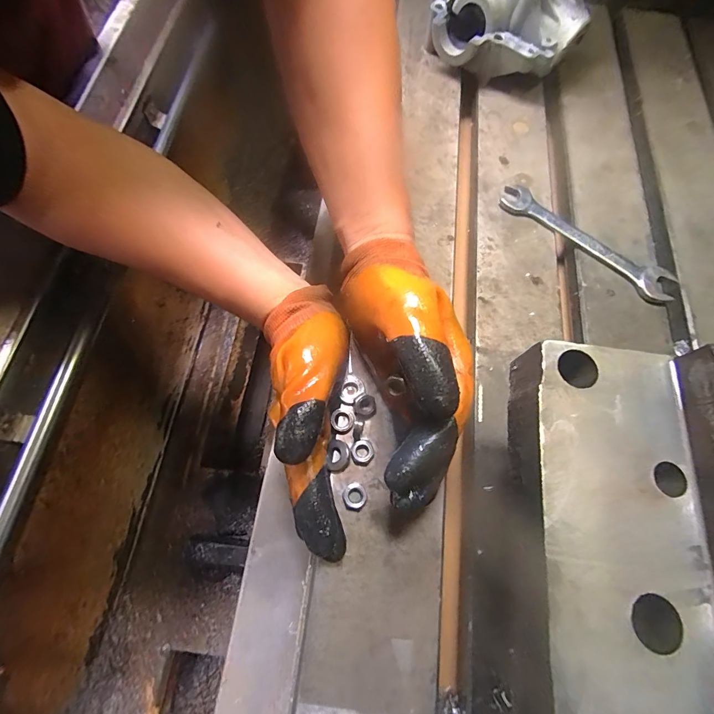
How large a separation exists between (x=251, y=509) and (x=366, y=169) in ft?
2.242

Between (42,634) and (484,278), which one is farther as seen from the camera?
(42,634)

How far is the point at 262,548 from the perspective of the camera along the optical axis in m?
0.321

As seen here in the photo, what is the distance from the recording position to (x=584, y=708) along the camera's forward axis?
12.6cm

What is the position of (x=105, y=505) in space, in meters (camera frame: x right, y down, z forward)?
(-0.447, 0.263, 0.632)

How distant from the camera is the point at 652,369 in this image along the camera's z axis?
17.3 cm

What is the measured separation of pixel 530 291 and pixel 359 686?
1.087 ft

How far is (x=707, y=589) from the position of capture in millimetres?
141

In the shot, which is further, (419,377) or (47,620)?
(47,620)

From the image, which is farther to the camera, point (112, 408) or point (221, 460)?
point (221, 460)

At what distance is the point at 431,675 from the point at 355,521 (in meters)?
0.103

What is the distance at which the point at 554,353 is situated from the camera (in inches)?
6.82

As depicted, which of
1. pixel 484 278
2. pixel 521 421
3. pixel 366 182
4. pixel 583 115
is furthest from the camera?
pixel 583 115

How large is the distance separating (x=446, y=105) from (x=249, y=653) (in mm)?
577

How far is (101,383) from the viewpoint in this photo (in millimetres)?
594

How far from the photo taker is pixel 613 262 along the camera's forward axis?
13.34 inches

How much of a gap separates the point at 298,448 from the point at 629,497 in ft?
0.522

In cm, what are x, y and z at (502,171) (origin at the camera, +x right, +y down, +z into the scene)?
(15.5, -19.8, 37.9)

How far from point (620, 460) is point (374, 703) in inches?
8.37

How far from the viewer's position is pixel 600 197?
0.370 m

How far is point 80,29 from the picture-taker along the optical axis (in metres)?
0.493

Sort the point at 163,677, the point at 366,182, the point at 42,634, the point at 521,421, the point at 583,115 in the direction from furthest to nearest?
1. the point at 163,677
2. the point at 42,634
3. the point at 583,115
4. the point at 366,182
5. the point at 521,421

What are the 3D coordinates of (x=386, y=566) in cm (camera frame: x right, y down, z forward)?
(2.0, 14.6, 24.7)
